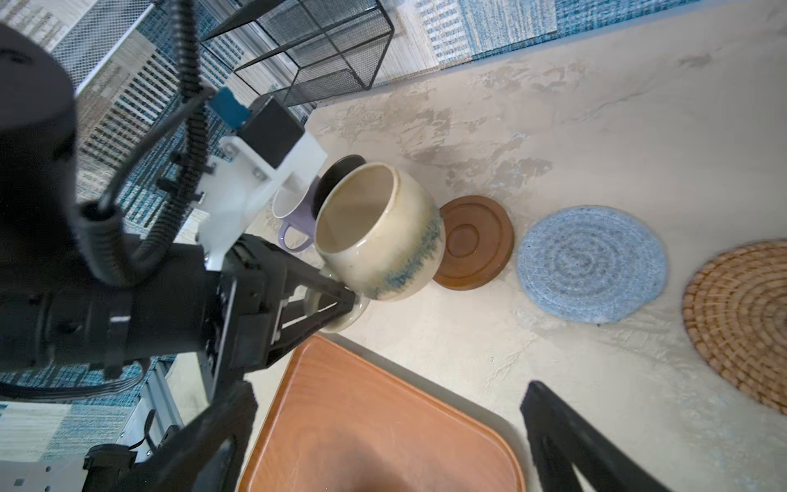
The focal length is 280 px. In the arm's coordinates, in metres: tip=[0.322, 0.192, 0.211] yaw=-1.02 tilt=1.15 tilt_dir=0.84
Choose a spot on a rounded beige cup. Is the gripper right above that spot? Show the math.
Rounded beige cup: at (381, 229)
Where the gripper would land: (514, 424)
Offset right in the image ≈ -0.025 m
Offset up in the image ≈ 0.099 m
Image right, in the arm's axes = (cos(yaw), sin(yaw)) = (cos(-1.02), sin(-1.02)) = (0.523, -0.852)
Image up, in the arm's axes = (-sin(yaw), cos(yaw)) = (0.852, 0.523)
Move = offset right × image right + offset up × image up = -0.025 × (0.523, -0.852) + 0.099 × (0.852, 0.523) = (0.071, 0.073) m
New position = tip + move = (0.322, 0.192) + (0.071, 0.073) = (0.393, 0.265) m
Distance to move = √(0.071² + 0.073²) = 0.102 m
Lined up (within 0.02 m)? 0.102 ≥ 0.02, so no
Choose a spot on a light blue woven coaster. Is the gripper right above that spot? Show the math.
Light blue woven coaster: at (591, 262)
Where the gripper would land: (514, 424)
Offset right in the image ≈ 0.096 m
Offset up in the image ≈ 0.110 m
Image right, in the arm's axes = (cos(yaw), sin(yaw)) = (cos(-1.02), sin(-1.02)) = (0.523, -0.852)
Image up, in the arm's axes = (-sin(yaw), cos(yaw)) = (0.852, 0.523)
Move = offset right × image right + offset up × image up = 0.096 × (0.523, -0.852) + 0.110 × (0.852, 0.523) = (0.144, -0.024) m
New position = tip + move = (0.322, 0.192) + (0.144, -0.024) = (0.466, 0.168) m
Distance to move = √(0.144² + (-0.024)²) = 0.146 m
Lined up (within 0.02 m)? 0.146 ≥ 0.02, so no
